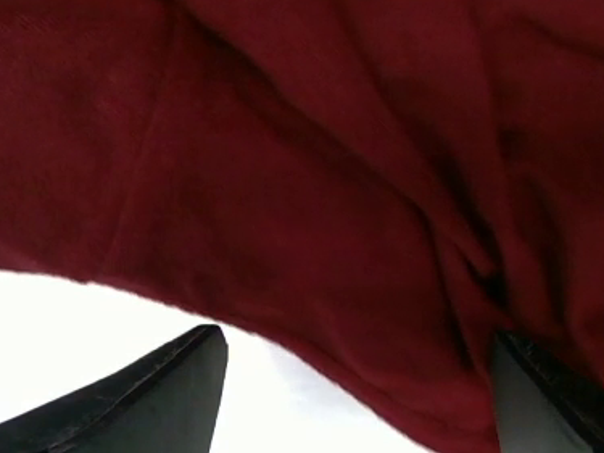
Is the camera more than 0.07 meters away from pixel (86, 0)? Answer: yes
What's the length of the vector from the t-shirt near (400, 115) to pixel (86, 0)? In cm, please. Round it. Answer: roughly 7 centimeters
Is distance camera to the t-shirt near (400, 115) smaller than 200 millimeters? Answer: yes
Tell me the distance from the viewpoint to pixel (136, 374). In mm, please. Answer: roughly 108 millimeters
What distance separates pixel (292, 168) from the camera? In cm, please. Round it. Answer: roughly 14 centimeters
